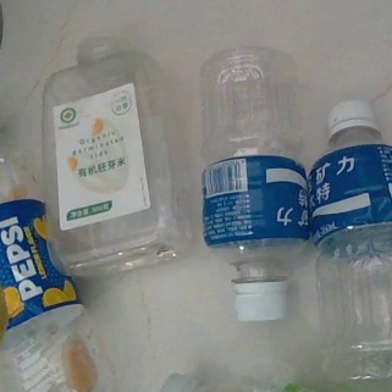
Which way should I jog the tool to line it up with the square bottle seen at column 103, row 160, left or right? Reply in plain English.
To center on the square bottle seen at column 103, row 160, the arm must translate left.
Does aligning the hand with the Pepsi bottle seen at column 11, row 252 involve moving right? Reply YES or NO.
NO
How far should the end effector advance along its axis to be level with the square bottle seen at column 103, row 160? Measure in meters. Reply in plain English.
The axial distance from the jaws to the square bottle seen at column 103, row 160 is 0.193 meters.
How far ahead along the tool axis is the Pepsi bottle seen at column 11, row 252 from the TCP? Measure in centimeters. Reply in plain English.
The axial distance from the jaws to the Pepsi bottle seen at column 11, row 252 is 15.6 centimeters.
